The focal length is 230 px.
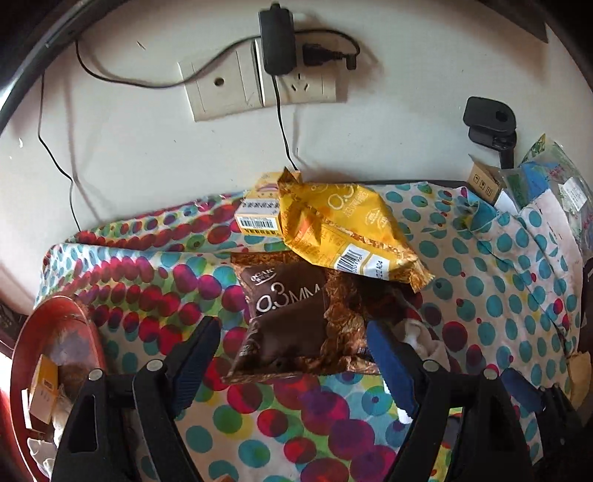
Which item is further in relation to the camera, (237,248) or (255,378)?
(237,248)

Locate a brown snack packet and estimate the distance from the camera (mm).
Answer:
(289, 314), 123 mm

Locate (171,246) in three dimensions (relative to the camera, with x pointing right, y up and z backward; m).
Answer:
(-0.152, 0.013, -0.256)

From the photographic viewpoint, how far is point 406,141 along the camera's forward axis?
259 mm

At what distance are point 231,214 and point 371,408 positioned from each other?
10.14 inches

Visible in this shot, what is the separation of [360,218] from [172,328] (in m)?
0.190

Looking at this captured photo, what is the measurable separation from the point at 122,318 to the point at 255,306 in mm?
178

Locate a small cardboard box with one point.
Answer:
(486, 183)

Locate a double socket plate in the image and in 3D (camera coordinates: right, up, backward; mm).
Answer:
(259, 79), at (-35, 190, -189)

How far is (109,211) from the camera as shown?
0.977 feet

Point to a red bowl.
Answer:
[63,322]

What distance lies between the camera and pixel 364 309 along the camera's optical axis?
5.12 inches

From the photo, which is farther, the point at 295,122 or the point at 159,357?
the point at 295,122

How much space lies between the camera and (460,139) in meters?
0.246

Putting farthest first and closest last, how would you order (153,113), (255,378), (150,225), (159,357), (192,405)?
(150,225) → (153,113) → (159,357) → (192,405) → (255,378)

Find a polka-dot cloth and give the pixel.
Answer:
(492,266)

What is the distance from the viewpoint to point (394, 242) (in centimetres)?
11.1

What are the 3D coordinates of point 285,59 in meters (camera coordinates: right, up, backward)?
(-0.006, 0.168, -0.141)

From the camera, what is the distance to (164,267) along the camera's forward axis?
21.4cm

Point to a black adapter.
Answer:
(276, 41)

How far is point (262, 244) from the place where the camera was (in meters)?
0.242

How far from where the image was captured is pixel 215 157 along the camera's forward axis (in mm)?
264

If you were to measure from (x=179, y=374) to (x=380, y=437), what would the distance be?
148mm
